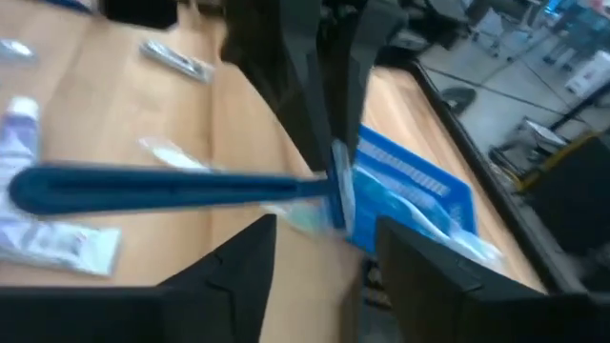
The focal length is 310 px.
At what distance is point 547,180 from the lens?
191.9 centimetres

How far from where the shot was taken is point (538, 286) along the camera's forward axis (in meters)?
0.363

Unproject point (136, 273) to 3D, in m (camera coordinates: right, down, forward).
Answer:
(-0.112, 0.068, 0.208)

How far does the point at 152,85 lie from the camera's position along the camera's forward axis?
0.323m

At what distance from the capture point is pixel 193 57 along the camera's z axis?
1.242 feet

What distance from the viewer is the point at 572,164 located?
178.5 centimetres

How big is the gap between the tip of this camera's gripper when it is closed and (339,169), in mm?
33

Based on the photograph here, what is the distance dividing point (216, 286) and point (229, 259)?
1.2 cm

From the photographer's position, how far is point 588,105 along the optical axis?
2.783m

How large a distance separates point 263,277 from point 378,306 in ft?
0.688

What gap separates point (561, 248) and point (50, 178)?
257.4 centimetres

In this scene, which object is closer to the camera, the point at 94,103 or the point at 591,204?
the point at 94,103

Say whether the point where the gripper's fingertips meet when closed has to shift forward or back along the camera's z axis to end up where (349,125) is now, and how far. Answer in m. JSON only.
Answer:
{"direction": "forward", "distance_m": 0.031}

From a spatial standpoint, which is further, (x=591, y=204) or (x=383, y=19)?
(x=591, y=204)

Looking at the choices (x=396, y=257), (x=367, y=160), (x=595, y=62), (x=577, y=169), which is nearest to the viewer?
(x=396, y=257)

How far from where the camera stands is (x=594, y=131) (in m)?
1.709

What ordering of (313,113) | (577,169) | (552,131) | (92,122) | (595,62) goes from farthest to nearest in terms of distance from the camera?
1. (595,62)
2. (552,131)
3. (577,169)
4. (92,122)
5. (313,113)

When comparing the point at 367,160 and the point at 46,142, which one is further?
the point at 367,160

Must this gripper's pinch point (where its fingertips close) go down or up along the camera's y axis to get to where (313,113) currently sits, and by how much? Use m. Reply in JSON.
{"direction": "up", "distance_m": 0.044}

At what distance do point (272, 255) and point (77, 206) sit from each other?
0.052 metres

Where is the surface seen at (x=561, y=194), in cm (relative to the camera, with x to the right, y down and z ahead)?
(159.9, 13.3, 188.2)

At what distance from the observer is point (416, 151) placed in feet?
1.451

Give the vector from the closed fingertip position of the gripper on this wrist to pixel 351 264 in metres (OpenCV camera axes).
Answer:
(0.034, 0.064, 0.171)

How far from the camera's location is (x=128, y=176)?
6.9 cm

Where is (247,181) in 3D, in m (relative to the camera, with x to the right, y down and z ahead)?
(-0.017, 0.003, 0.098)

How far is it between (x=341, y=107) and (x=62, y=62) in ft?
0.987

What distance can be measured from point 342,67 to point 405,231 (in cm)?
8.9
